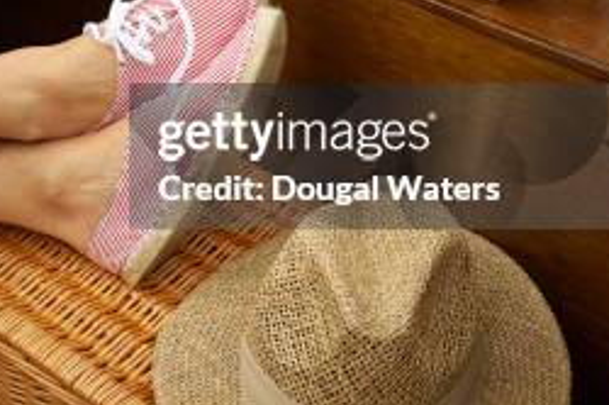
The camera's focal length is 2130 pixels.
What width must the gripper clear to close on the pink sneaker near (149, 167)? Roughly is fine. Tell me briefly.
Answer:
I'd say 7 centimetres.
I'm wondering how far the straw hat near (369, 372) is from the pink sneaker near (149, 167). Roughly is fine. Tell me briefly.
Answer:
27 centimetres or so.
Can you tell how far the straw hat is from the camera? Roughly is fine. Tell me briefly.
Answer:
143 centimetres or so.
